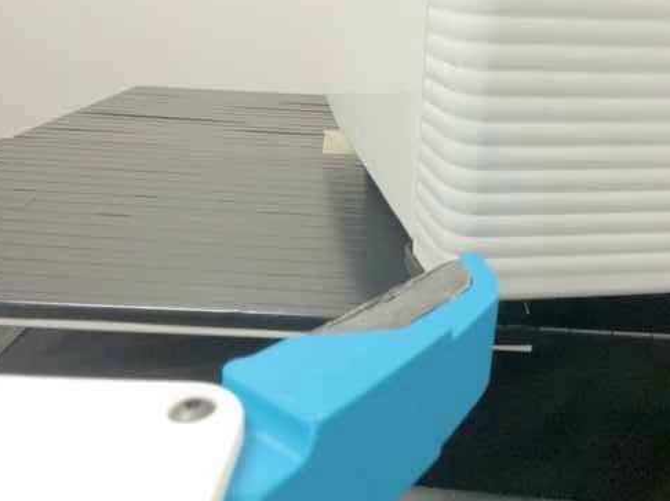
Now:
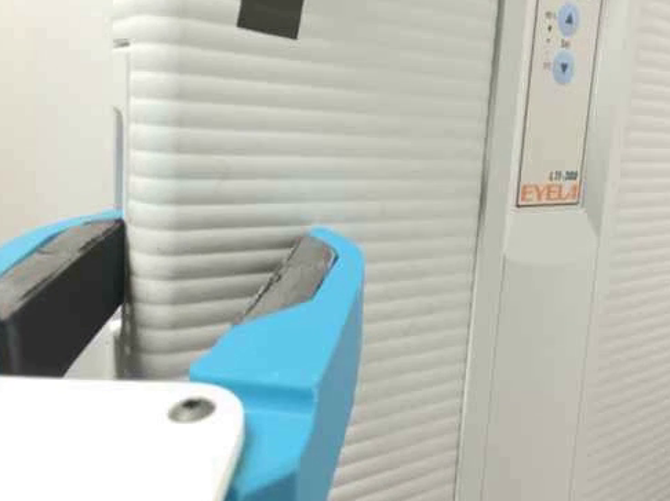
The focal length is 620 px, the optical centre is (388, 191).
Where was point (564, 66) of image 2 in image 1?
out of view
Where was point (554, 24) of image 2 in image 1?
out of view
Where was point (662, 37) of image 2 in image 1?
out of view
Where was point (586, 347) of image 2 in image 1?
out of view
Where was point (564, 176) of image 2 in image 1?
out of view
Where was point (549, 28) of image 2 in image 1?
out of view
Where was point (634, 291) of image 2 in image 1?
out of view
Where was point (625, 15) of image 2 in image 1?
out of view
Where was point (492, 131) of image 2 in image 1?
out of view
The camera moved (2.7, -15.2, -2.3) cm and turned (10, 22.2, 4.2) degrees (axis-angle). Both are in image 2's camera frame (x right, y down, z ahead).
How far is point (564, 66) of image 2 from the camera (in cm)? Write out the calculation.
Match in image 1: out of view, so can't triangulate
Estimated depth ≈ 25.9 cm
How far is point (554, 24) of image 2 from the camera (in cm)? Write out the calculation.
Match in image 1: out of view, so can't triangulate
Estimated depth ≈ 25.2 cm
